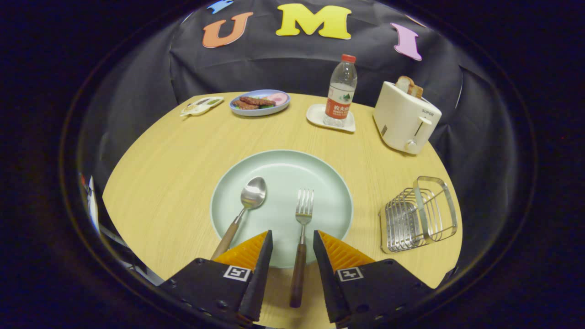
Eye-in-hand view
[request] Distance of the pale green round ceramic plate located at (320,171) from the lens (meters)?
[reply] 0.242
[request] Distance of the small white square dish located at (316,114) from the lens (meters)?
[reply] 0.416
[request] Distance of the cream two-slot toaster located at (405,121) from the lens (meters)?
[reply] 0.252
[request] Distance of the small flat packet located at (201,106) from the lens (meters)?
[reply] 0.431
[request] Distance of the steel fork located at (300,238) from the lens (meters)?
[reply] 0.164
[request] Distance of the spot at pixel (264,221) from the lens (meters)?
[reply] 0.186
